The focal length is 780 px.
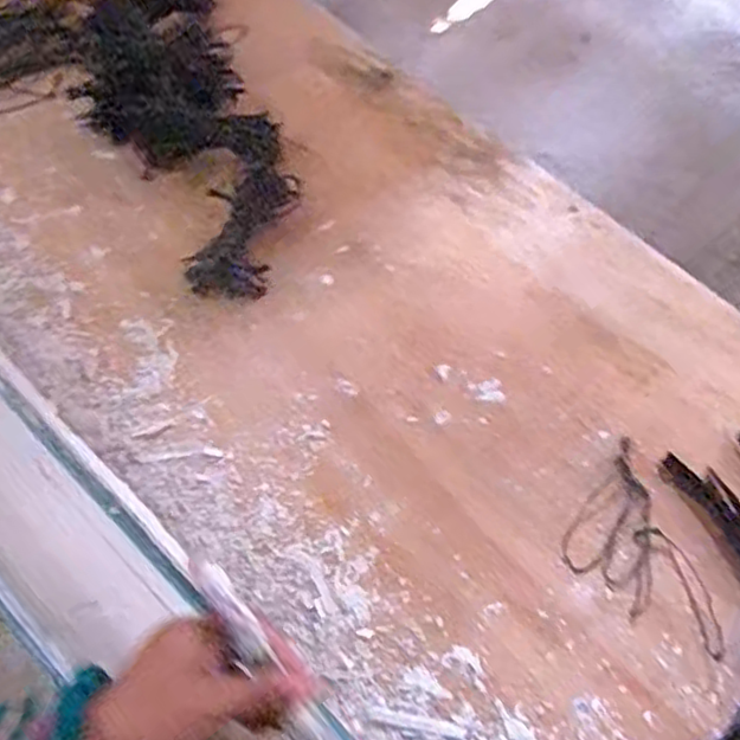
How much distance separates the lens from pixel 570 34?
1998 millimetres

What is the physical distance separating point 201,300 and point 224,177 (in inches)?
4.74

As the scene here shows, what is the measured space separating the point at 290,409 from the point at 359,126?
30.0cm

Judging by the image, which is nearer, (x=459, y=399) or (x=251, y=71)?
(x=459, y=399)

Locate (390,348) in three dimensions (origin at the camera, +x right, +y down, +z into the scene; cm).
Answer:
(1.5, -1.4, 64.1)

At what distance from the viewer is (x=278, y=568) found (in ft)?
1.779

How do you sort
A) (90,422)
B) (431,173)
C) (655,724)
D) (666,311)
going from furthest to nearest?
(431,173)
(666,311)
(90,422)
(655,724)

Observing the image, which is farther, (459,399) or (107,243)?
(107,243)

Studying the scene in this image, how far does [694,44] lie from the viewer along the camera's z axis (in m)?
2.006

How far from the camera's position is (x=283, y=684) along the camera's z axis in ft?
1.224

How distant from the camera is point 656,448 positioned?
60.0cm

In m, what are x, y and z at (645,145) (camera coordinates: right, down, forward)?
(0.607, -0.482, 1.852)

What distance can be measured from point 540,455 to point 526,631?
0.136 meters

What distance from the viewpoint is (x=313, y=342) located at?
0.640 m

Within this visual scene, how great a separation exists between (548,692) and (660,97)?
5.576 feet

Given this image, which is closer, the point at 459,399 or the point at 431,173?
the point at 459,399

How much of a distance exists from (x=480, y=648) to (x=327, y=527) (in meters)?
0.139

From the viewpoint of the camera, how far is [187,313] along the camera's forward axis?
0.646 meters

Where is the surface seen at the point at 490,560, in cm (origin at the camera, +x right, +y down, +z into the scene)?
(8.7, 14.0, 55.2)

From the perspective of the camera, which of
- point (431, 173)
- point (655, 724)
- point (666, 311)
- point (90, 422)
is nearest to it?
point (655, 724)

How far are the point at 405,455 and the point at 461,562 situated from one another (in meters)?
0.094

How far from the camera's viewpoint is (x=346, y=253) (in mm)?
687

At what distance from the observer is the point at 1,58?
774 millimetres
